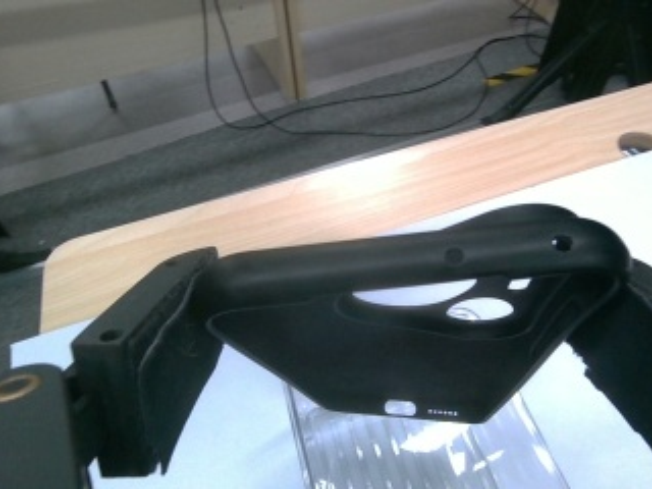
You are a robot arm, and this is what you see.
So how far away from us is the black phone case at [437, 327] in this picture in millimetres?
Its depth is about 93 mm.
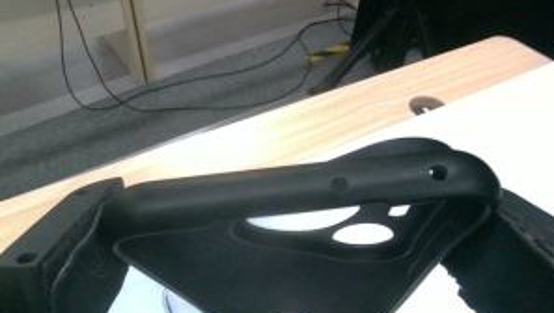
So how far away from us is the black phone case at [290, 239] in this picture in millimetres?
Its depth is about 95 mm.
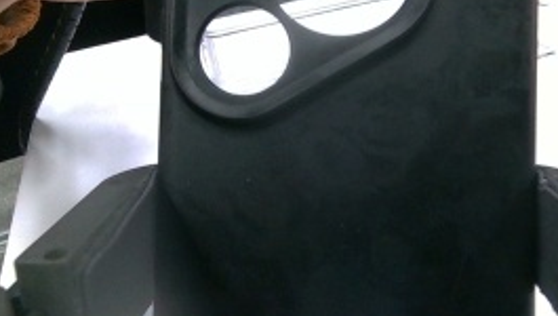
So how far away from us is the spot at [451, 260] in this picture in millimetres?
Its depth is about 79 mm.
